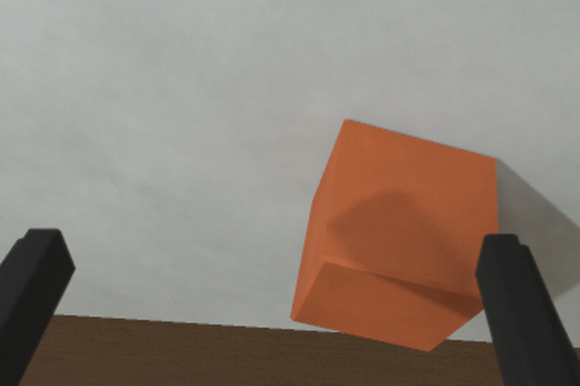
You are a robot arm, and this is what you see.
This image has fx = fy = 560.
### Are the gripper and the point at (536, 154) aligned to within 2 in? (yes/no)
No.

### Hey, is the hand aimed at the block at (396, 239) to within about 1 in? (yes/no)
No.

### Would you say the point at (276, 317) is less than 14 in from the gripper's fingertips? (yes/no)
Yes.

